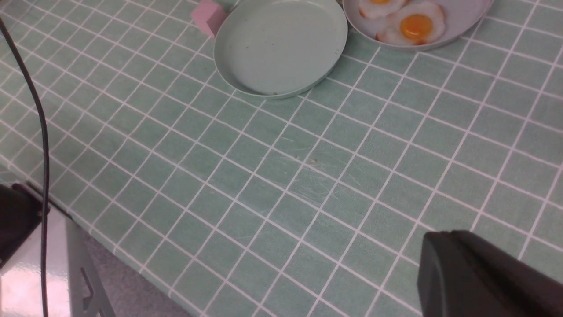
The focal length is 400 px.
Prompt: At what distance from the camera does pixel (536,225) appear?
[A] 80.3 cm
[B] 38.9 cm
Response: B

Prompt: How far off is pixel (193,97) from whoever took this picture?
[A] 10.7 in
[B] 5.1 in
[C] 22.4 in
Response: C

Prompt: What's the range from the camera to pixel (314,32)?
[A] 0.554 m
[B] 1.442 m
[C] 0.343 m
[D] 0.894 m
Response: A

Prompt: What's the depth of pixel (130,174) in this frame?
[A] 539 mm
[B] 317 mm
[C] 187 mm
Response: A

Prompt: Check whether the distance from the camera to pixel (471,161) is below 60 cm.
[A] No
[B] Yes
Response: B

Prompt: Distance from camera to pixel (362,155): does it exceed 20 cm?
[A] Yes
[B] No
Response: A

